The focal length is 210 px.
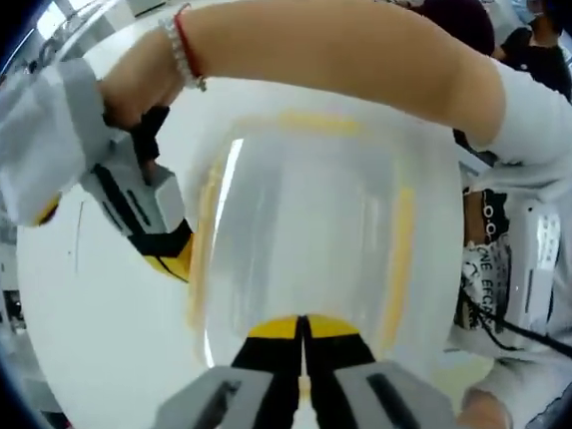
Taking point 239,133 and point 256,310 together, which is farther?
point 239,133

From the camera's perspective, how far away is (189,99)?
239mm

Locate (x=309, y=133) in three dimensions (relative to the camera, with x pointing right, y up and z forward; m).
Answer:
(0.026, 0.091, 0.221)

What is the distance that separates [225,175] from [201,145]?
0.175 feet

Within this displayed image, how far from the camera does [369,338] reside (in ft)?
0.60

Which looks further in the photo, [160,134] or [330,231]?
[160,134]

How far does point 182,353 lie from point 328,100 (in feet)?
1.16

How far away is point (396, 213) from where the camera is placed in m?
0.20

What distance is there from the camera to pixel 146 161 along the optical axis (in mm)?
93

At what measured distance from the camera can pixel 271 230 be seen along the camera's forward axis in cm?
20.5

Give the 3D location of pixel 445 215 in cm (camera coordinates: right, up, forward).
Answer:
(19.1, -0.1, 20.0)

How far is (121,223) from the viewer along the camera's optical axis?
0.12m

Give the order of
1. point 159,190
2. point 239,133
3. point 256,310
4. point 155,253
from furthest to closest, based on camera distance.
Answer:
point 239,133
point 256,310
point 155,253
point 159,190

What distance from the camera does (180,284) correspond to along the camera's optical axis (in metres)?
0.20

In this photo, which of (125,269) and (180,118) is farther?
(180,118)

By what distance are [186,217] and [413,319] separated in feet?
0.91

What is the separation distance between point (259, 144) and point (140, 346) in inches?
11.99

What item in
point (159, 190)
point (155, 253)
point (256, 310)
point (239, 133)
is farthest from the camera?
point (239, 133)

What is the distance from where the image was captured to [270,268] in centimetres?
20.0

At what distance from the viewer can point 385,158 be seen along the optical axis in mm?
213

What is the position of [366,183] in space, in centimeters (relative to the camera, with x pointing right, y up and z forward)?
(8.5, 3.3, 20.9)

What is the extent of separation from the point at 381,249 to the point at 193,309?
210 mm

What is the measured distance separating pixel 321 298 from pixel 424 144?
0.23 metres
